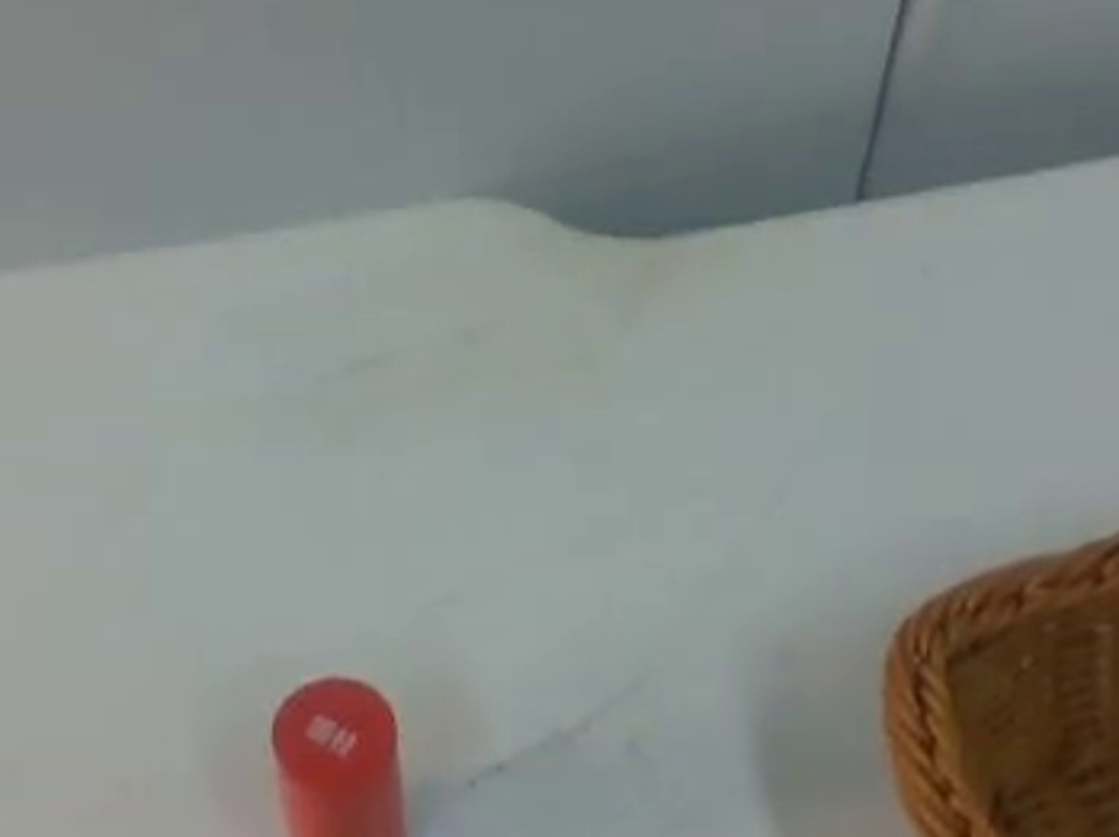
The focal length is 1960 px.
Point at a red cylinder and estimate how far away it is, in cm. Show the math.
Position in the image: (338, 784)
Edges: (280, 797), (403, 776)
Span in the image = sqrt((403 - 280)**2 + (797 - 776)**2) = 125 px
True span ~ 2.9 cm
Depth = focal length * true span / span in the image = 1960 * 2.9 / 125 = 45.5 cm
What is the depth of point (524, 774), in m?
0.518
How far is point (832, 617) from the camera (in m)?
0.546
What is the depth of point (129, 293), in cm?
60.3
